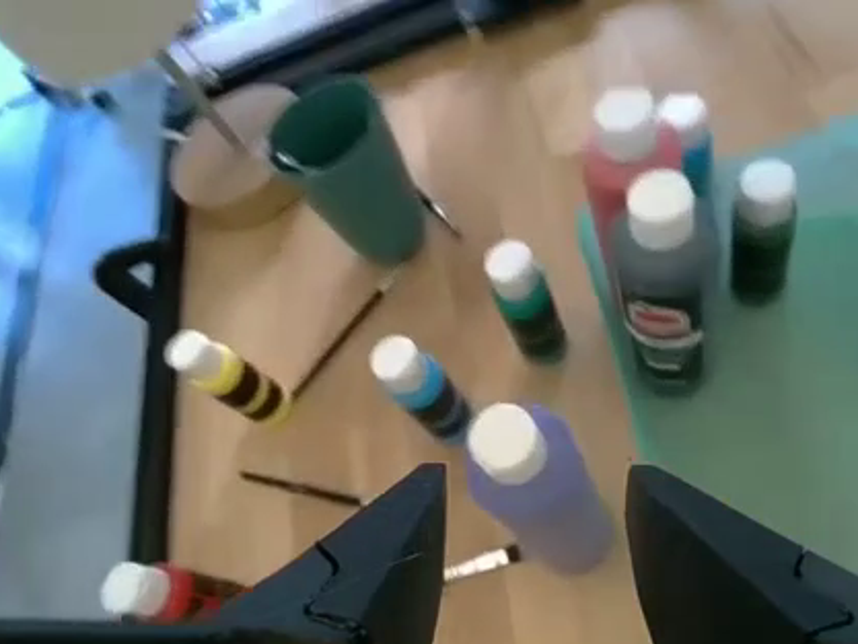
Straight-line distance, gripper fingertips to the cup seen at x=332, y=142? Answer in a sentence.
It's 0.418m.
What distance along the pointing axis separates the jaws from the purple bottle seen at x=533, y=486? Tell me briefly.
Something like 0.135m.
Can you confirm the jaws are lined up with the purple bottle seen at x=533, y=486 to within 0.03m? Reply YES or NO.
NO
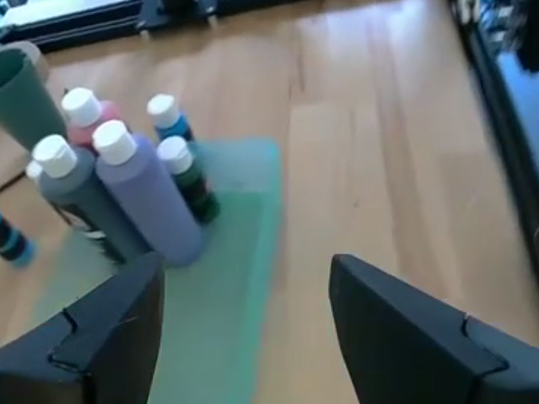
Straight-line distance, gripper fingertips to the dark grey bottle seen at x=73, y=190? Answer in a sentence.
It's 0.289m.
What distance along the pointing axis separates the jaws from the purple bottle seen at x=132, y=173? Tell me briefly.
Something like 0.250m.
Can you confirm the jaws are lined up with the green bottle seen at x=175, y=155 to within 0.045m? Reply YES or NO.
NO
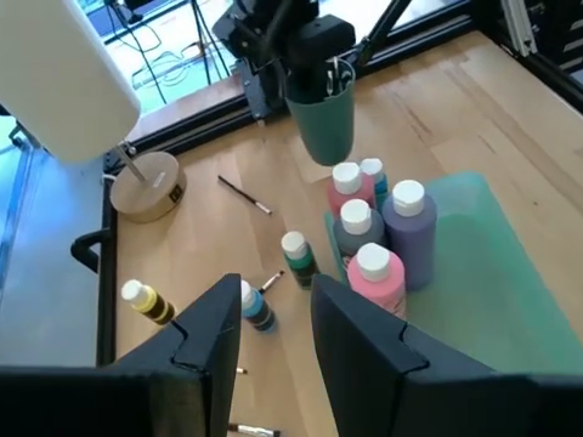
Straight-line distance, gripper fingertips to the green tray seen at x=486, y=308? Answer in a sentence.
It's 0.422m.
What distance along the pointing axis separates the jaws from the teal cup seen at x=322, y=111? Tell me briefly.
Something like 0.366m.
